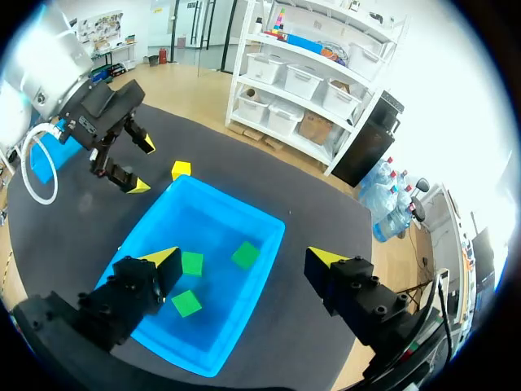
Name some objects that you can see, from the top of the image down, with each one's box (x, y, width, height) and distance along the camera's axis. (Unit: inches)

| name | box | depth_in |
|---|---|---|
| white metal shelf | [246, 34, 126, 55] | 33.5 |
| red fire extinguisher | [159, 48, 8, 16] | 107.2 |
| white storage bin | [247, 53, 40, 32] | 44.1 |
| white storage bin | [284, 64, 39, 36] | 42.2 |
| white metal shelf | [238, 76, 115, 58] | 44.9 |
| white storage bin | [322, 78, 39, 42] | 41.1 |
| white storage bin | [238, 90, 36, 33] | 57.0 |
| white storage bin | [268, 99, 36, 37] | 53.0 |
| cardboard box | [299, 110, 34, 35] | 55.0 |
| white metal shelf | [231, 111, 101, 54] | 57.3 |
| large plastic water bottle | [361, 156, 32, 32] | 48.1 |
| yellow cube | [171, 160, 20, 21] | 12.0 |
| blue plastic tray | [98, 175, 187, 202] | 10.9 |
| large plastic water bottle | [360, 183, 38, 41] | 39.6 |
| green cube | [232, 242, 28, 28] | 9.7 |
| green cube | [182, 252, 22, 24] | 8.1 |
| green cube | [172, 290, 30, 28] | 6.7 |

